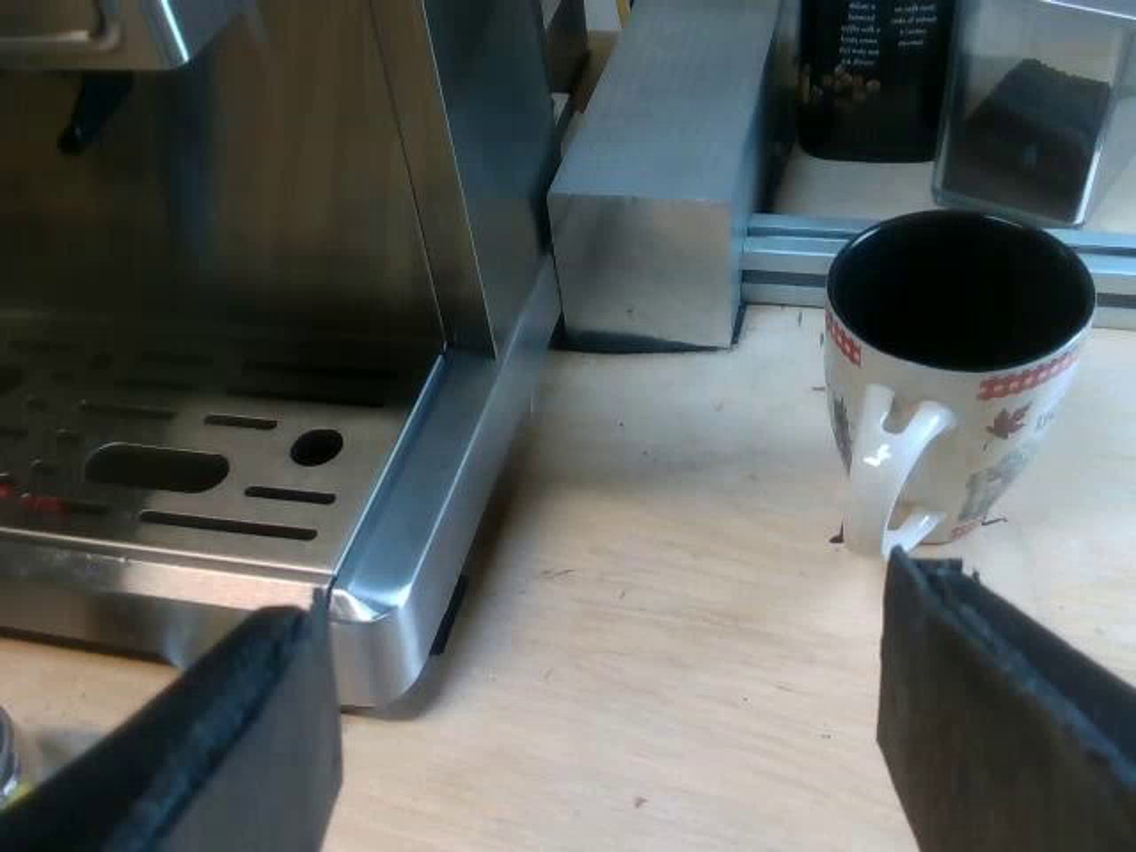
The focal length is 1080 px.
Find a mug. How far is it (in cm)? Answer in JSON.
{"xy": [996, 444], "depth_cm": 34.3}
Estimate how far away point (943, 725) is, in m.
0.099
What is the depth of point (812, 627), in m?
0.381
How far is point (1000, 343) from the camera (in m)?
0.382
